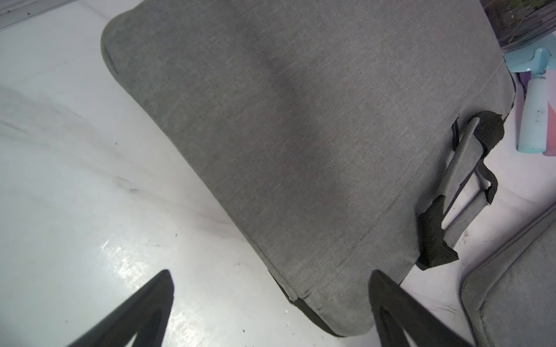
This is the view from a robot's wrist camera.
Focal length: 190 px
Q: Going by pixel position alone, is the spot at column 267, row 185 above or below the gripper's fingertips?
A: above
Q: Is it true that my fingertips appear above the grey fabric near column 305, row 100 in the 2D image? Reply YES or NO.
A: NO
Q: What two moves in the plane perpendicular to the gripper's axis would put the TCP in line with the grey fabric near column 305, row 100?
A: 0.9 inches right, 2.6 inches up
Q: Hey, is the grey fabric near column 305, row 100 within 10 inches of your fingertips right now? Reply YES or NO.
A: YES
